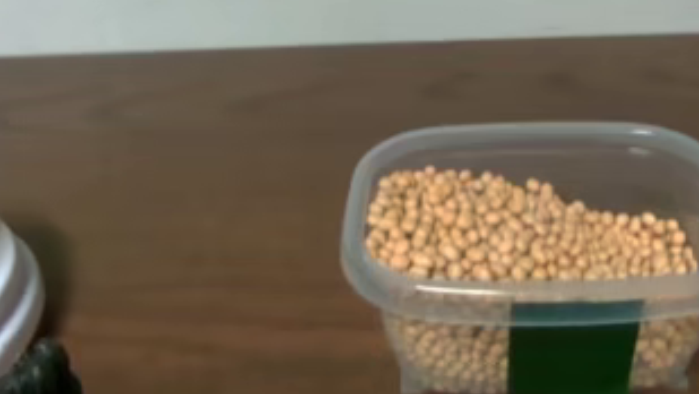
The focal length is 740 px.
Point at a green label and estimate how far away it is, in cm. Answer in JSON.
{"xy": [571, 361], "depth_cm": 26.8}
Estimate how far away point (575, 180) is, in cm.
33.3
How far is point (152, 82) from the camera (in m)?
0.570
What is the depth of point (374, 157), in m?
0.324
